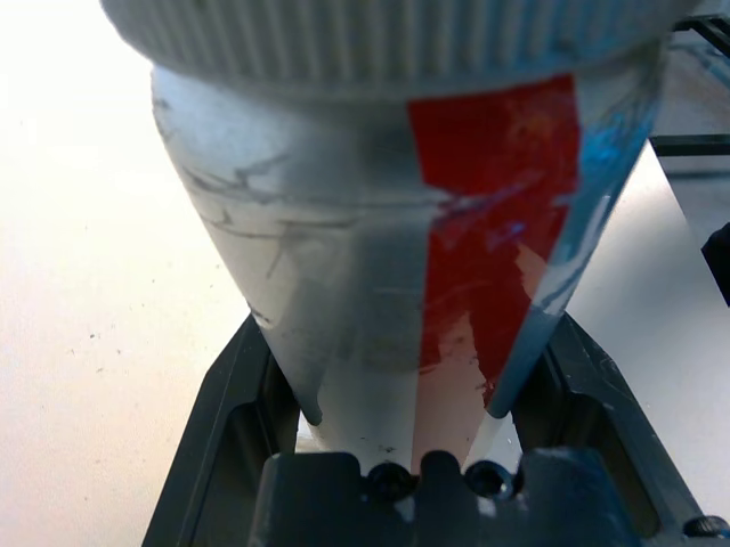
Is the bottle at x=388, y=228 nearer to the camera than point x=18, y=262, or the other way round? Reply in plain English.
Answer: The bottle at x=388, y=228 is closest.
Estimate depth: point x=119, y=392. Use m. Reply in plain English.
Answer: Around 0.216 m.
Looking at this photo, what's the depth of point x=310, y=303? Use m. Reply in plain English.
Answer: 0.062 m, roughly.
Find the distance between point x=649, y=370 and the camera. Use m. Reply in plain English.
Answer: Its depth is about 0.227 m.
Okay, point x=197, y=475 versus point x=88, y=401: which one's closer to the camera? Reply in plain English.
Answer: Going with point x=197, y=475.
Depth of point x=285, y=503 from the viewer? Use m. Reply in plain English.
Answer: 0.059 m or so.
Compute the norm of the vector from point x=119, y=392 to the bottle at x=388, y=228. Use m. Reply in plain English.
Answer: Around 0.214 m.
